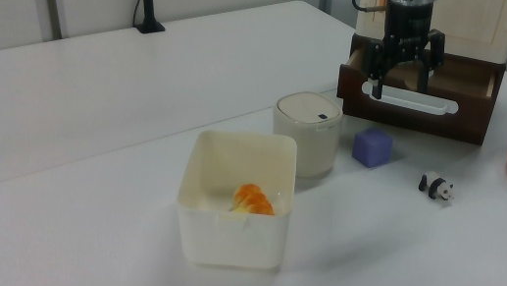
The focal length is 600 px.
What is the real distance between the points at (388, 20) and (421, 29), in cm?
5.4
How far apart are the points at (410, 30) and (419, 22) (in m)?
0.019
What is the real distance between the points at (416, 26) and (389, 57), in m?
0.072
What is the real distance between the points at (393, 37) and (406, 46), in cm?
3.0
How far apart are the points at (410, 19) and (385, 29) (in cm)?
5.0
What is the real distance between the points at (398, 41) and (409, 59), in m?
0.042
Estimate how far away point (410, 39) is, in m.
0.978
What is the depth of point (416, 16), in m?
0.930
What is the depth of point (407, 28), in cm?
93.8
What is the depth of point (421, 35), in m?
0.950
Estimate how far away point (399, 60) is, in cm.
98.9
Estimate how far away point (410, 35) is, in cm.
94.5
